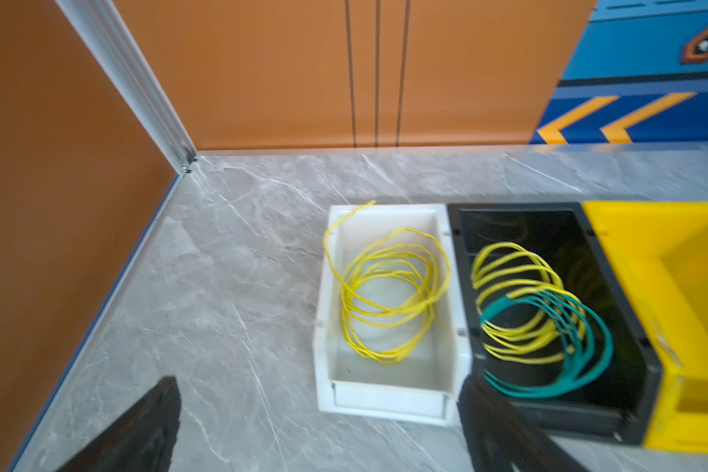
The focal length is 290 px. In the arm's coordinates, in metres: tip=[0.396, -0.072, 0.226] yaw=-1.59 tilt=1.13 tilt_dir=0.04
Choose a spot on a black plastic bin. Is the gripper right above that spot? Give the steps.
Black plastic bin: pixel (607, 410)
Going straight down, the gripper lands at: (347, 442)
Gap right in the image ~ 0.194 m
Gap up in the image ~ 0.012 m
Image right, in the arm's axes = (cos(yaw), sin(yaw)) = (cos(-1.59), sin(-1.59)) = (-0.019, -1.000)
Image up, in the arm's axes = (-sin(yaw), cos(yaw)) = (1.000, -0.019)
Move = gap right * image right + gap up * image up = 0.194 * (-0.019, -1.000) + 0.012 * (1.000, -0.019) = (0.008, -0.194) m
Target = tip + move = (0.396, -0.072) + (0.008, -0.194) = (0.404, -0.266) m
Length of the move = sqrt(0.008**2 + (-0.194)**2) = 0.194 m
Lined up (within 0.02 m)? 0.194 >= 0.02, so no
